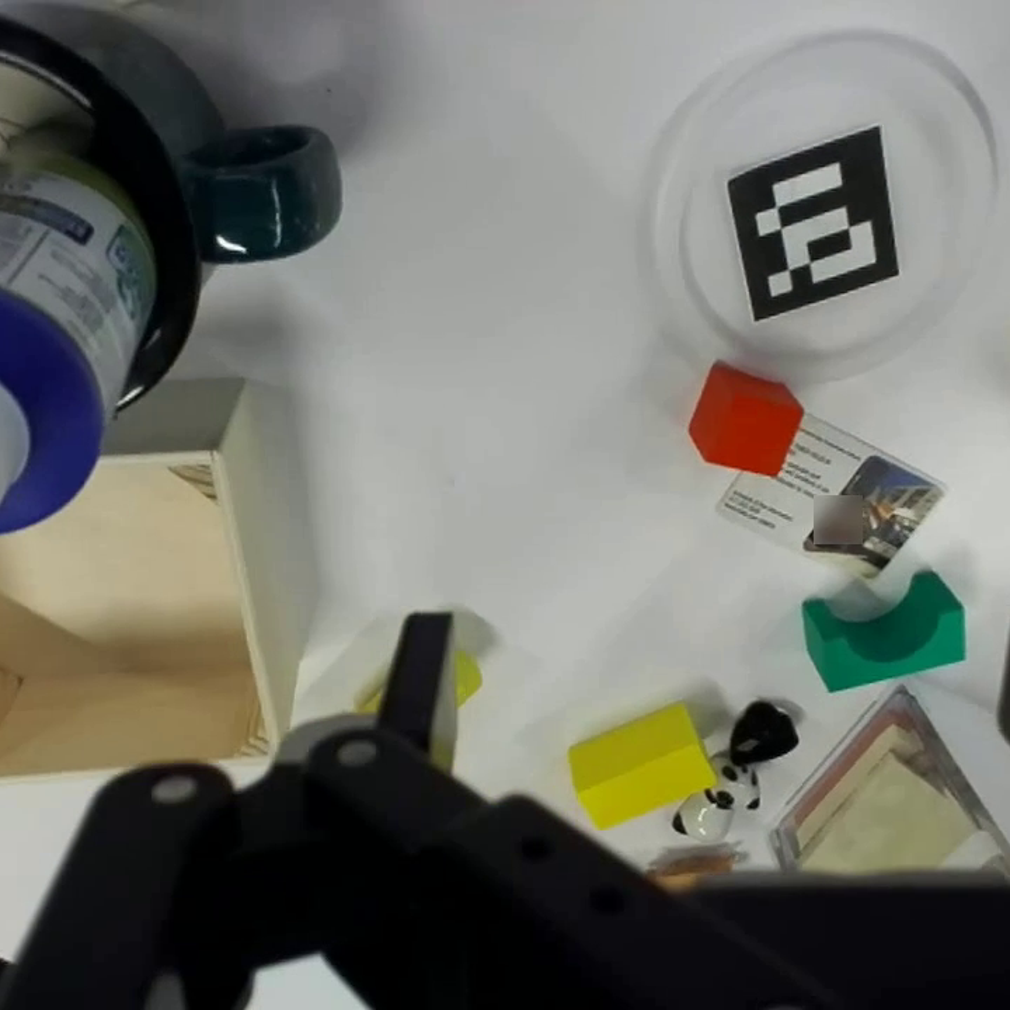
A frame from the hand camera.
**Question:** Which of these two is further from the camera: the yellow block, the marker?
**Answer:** yellow block

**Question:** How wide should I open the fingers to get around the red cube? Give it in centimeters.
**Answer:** 3.9

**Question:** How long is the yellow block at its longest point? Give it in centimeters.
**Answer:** 6.0

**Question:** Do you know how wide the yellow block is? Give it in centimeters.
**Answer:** 3.9

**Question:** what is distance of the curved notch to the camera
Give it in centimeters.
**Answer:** 43.3

